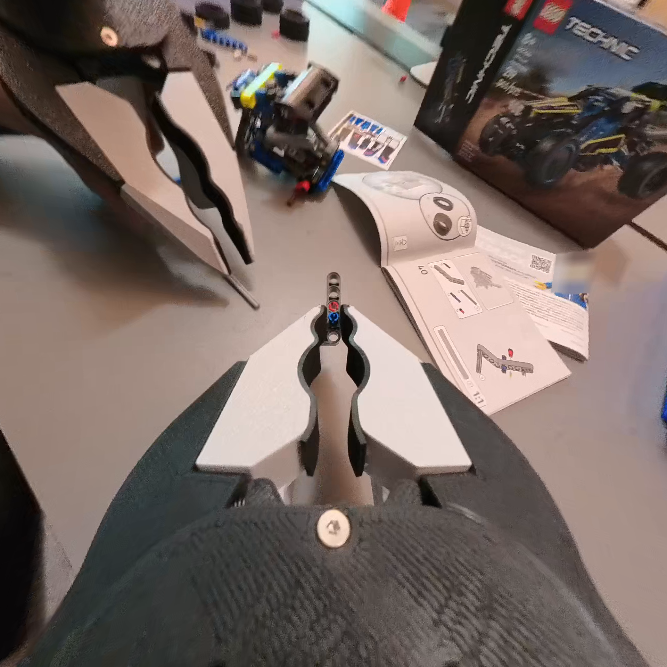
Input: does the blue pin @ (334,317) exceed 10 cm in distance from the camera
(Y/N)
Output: Y
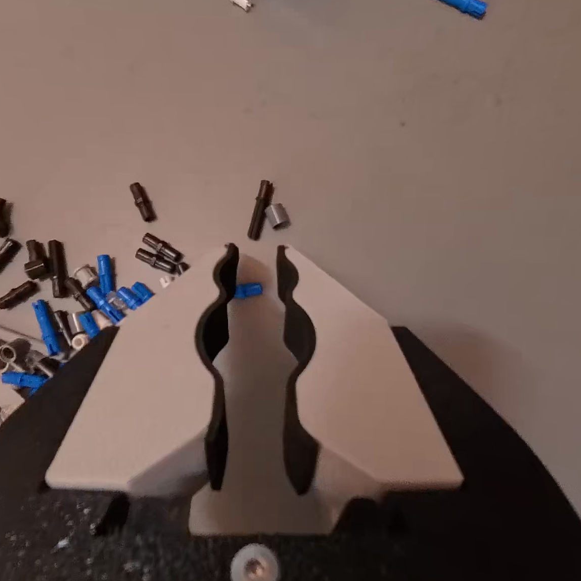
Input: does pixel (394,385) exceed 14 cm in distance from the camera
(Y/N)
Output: N
